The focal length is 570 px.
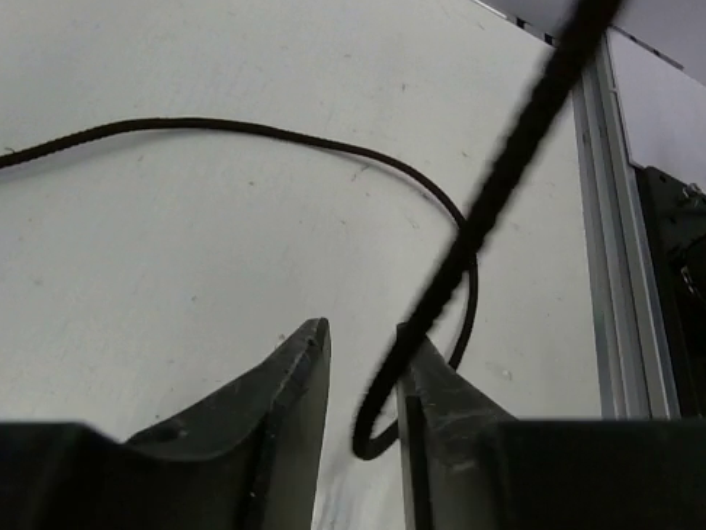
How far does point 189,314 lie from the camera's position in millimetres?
206

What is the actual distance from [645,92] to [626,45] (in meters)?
0.062

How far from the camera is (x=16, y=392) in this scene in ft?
0.561

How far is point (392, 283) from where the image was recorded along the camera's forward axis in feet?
0.821

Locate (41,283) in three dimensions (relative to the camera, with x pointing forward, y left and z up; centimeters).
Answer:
(19.1, 10.2, -0.6)

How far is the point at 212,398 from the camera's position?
0.309ft

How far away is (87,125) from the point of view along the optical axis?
9.11 inches

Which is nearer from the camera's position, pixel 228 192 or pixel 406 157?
pixel 228 192

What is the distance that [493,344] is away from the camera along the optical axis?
256mm

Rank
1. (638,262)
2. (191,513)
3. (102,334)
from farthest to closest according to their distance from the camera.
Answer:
(638,262), (102,334), (191,513)

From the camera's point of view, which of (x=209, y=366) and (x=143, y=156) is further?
(x=143, y=156)

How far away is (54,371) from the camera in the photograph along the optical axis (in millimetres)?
178

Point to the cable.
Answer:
(538, 105)

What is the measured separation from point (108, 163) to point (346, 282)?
0.105 m

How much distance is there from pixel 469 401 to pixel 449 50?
0.336 meters

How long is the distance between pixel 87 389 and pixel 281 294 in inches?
2.99

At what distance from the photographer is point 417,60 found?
35.6 centimetres

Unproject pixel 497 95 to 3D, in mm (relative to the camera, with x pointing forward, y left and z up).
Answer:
(372, -96, 112)

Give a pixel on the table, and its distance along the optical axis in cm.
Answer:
(145,279), 20.6 cm
